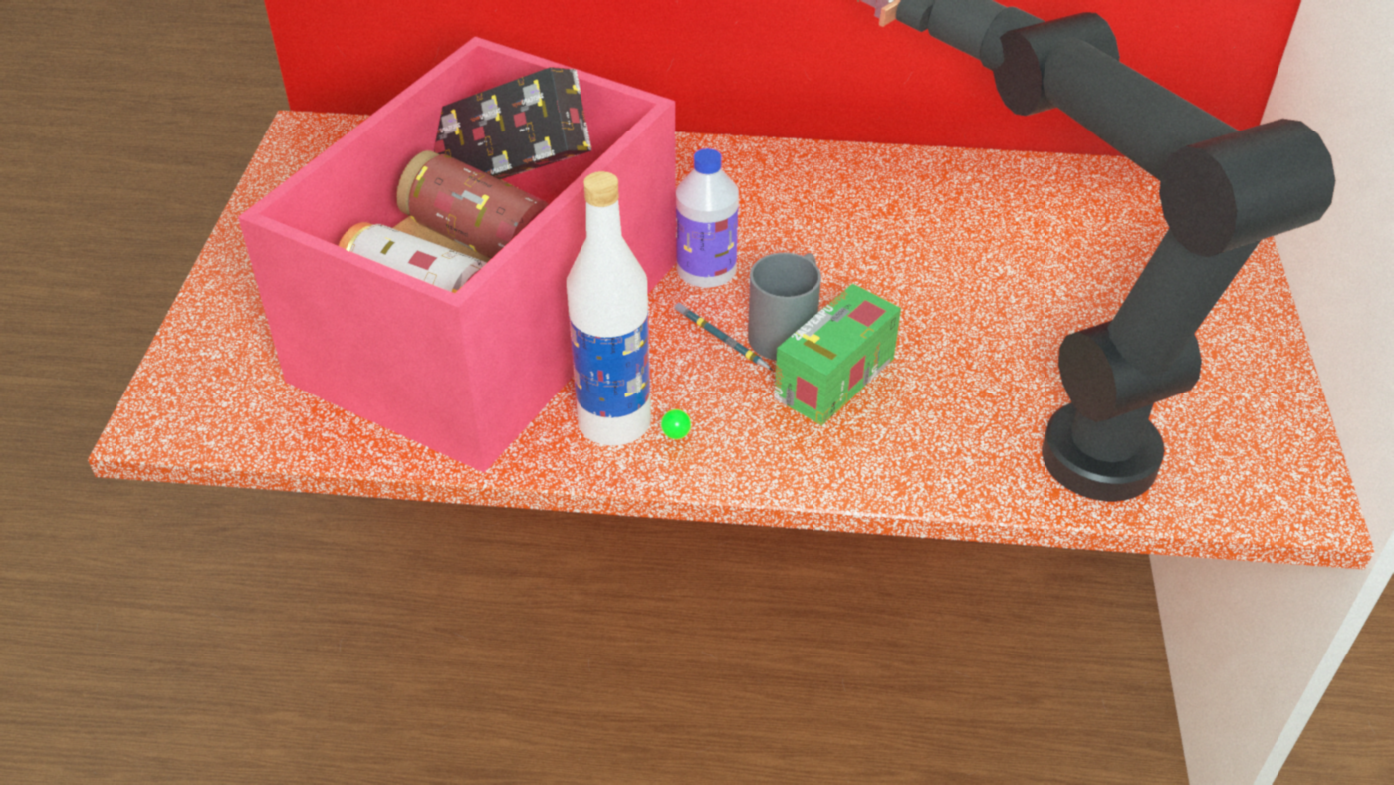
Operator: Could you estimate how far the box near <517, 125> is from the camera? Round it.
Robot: 5 ft
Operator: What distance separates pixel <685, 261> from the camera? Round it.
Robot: 5 ft
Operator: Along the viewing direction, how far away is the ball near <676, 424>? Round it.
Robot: 5 ft
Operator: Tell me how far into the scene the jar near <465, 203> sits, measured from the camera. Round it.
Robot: 5 ft
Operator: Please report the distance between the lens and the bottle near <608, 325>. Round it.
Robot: 4 ft
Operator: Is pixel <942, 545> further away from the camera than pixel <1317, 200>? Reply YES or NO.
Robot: YES
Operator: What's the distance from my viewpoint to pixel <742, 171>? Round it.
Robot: 6 ft
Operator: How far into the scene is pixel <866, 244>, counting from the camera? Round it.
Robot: 5 ft
